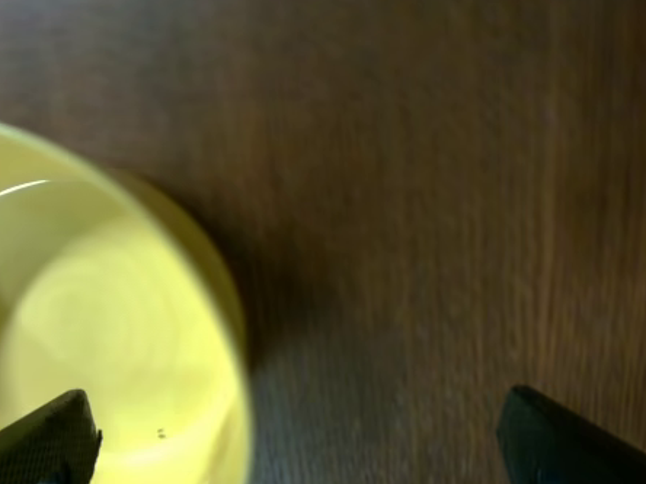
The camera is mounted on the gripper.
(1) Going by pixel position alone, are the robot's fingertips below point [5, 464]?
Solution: No.
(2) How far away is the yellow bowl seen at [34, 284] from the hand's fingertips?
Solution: Approx. 9.4 cm.
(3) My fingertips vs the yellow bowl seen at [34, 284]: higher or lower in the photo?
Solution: Lower.
